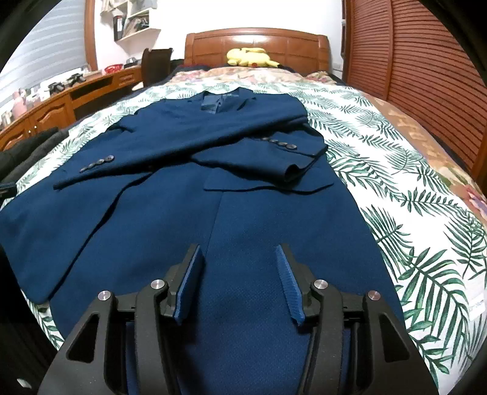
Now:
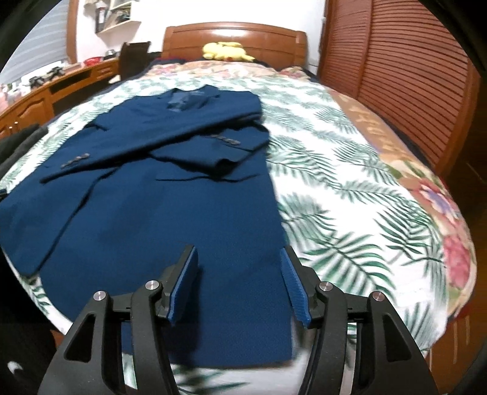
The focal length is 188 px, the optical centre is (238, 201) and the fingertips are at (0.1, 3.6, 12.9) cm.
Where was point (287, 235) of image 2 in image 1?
[383, 259]
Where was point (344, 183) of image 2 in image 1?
[406, 193]
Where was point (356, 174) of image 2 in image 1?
[414, 183]
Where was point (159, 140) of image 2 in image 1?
[200, 142]
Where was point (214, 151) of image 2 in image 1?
[272, 155]
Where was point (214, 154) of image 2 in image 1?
[274, 159]
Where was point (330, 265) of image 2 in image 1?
[418, 288]
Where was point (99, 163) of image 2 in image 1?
[127, 167]
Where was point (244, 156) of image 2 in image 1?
[309, 162]
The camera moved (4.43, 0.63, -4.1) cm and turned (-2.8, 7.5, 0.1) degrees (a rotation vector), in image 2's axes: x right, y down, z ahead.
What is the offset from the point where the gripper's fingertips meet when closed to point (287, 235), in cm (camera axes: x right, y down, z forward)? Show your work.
Same point in image 1: (383, 259)
Lens distortion: too large to triangulate
Depth ~ 15.6 cm
Right of the camera ~ 4.2 cm
Down from the camera ~ 2.9 cm
From the fingertips = (right, down, depth) - fingertips = (4.2, 2.9, 15.6) - (0.1, 3.6, 12.9) = (4.1, -0.7, 2.7) cm
Between the fingers? no
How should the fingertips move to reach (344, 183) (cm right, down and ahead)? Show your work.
Same point in image 1: (406, 193)
Lens distortion: too large to triangulate
Depth ~ 24.0 cm
Right of the camera ~ 15.3 cm
Down from the camera ~ -2.6 cm
From the fingertips = (right, down, depth) - fingertips = (15.3, -2.6, 24.0) - (0.1, 3.6, 12.9) = (15.2, -6.2, 11.1) cm
Between the fingers? no
